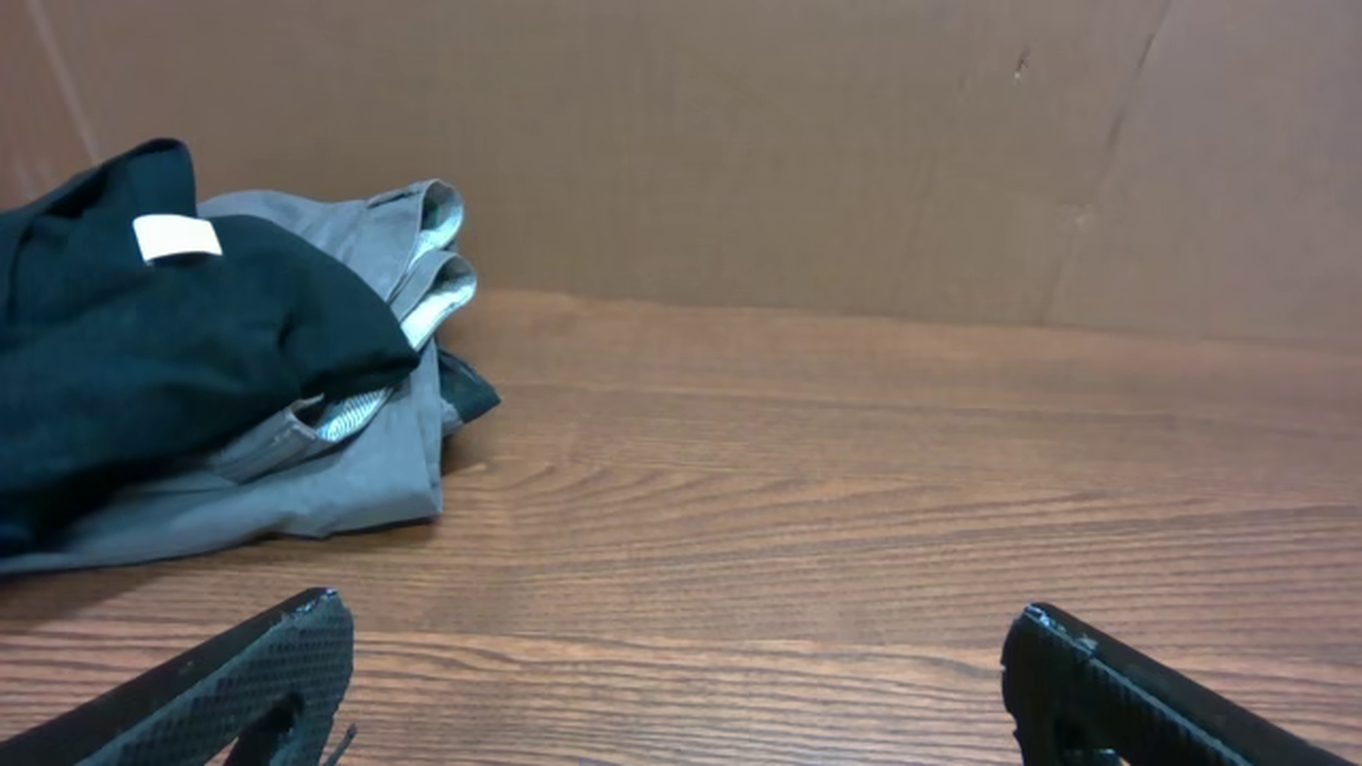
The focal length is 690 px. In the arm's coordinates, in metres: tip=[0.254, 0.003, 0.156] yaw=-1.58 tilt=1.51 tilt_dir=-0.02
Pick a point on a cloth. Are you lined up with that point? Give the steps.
Cloth: at (301, 481)
Spot straight below the gripper: below the picture
Error right in the picture ≈ -0.158 m
Error up in the picture ≈ 0.180 m
Picture right, in the arm's axes = (cos(yaw), sin(yaw)) = (cos(-1.58), sin(-1.58)) = (-0.009, -1.000)
Picture up, in the arm's axes = (-sin(yaw), cos(yaw)) = (1.000, -0.009)
Move = error right × picture right + error up × picture up = -0.158 × (-0.009, -1.000) + 0.180 × (1.000, -0.009) = (0.181, 0.156) m
Goal = tip + move = (0.254, 0.003) + (0.181, 0.156) = (0.435, 0.159) m
Length of the move = √(0.181² + 0.156²) = 0.239 m
Lined up (within 0.02 m)? 0.239 ≥ 0.02, so no
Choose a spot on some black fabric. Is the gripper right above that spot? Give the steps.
Black fabric: at (162, 352)
Spot straight below the gripper: below the picture
Error right in the picture ≈ -0.207 m
Error up in the picture ≈ 0.185 m
Picture right, in the arm's axes = (cos(yaw), sin(yaw)) = (cos(-1.58), sin(-1.58)) = (-0.009, -1.000)
Picture up, in the arm's axes = (-sin(yaw), cos(yaw)) = (1.000, -0.009)
Move = error right × picture right + error up × picture up = -0.207 × (-0.009, -1.000) + 0.185 × (1.000, -0.009) = (0.187, 0.205) m
Goal = tip + move = (0.254, 0.003) + (0.187, 0.205) = (0.441, 0.208) m
Length of the move = √(0.187² + 0.205²) = 0.277 m
Lined up (within 0.02 m)? 0.277 ≥ 0.02, so no
